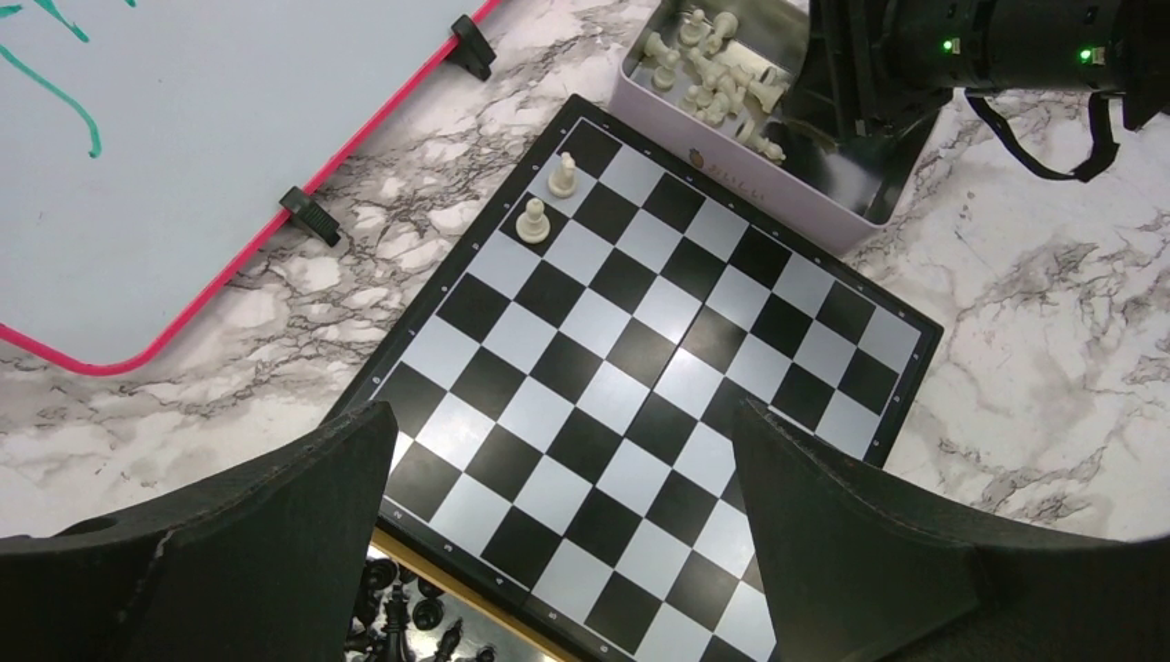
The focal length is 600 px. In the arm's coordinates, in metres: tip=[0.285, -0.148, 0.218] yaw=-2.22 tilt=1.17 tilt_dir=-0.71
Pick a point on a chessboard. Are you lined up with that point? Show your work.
Chessboard: at (574, 355)
Spot straight below the gripper: (530, 470)
Error right in the image: about 0.024 m
Error up in the image: about 0.065 m
Image right, in the arm's axes = (cos(yaw), sin(yaw)) = (cos(-2.22), sin(-2.22)) = (-0.605, -0.797)
Image up, in the arm's axes = (-sin(yaw), cos(yaw)) = (0.797, -0.605)
Move = error right * image right + error up * image up = 0.024 * (-0.605, -0.797) + 0.065 * (0.797, -0.605) = (0.037, -0.058) m
Goal = tip + move = (0.285, -0.148) + (0.037, -0.058) = (0.322, -0.206) m
Distance to move = sqrt(0.037^2 + (-0.058)^2) = 0.069 m
Lined up (within 0.02 m)? 0.069 >= 0.02, so no
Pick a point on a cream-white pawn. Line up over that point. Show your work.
Cream-white pawn: at (562, 179)
Spot straight below the gripper: (530, 470)
Error right in the image: about 0.014 m
Error up in the image: about 0.165 m
Image right, in the arm's axes = (cos(yaw), sin(yaw)) = (cos(-2.22), sin(-2.22)) = (-0.605, -0.797)
Image up, in the arm's axes = (-sin(yaw), cos(yaw)) = (0.797, -0.605)
Move = error right * image right + error up * image up = 0.014 * (-0.605, -0.797) + 0.165 * (0.797, -0.605) = (0.123, -0.111) m
Goal = tip + move = (0.285, -0.148) + (0.123, -0.111) = (0.408, -0.259) m
Distance to move = sqrt(0.123^2 + (-0.111)^2) = 0.166 m
Lined up before the move (within 0.02 m)? 0.166 >= 0.02, so no
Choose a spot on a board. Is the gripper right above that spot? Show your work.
Board: at (188, 106)
Spot straight below the gripper: (530, 470)
Error right in the image: about -0.172 m
Error up in the image: about 0.167 m
Image right, in the arm's axes = (cos(yaw), sin(yaw)) = (cos(-2.22), sin(-2.22)) = (-0.605, -0.797)
Image up, in the arm's axes = (-sin(yaw), cos(yaw)) = (0.797, -0.605)
Move = error right * image right + error up * image up = -0.172 * (-0.605, -0.797) + 0.167 * (0.797, -0.605) = (0.237, 0.036) m
Goal = tip + move = (0.285, -0.148) + (0.237, 0.036) = (0.522, -0.112) m
Distance to move = sqrt(0.237^2 + 0.036^2) = 0.240 m
Lined up (within 0.02 m)? 0.240 >= 0.02, so no
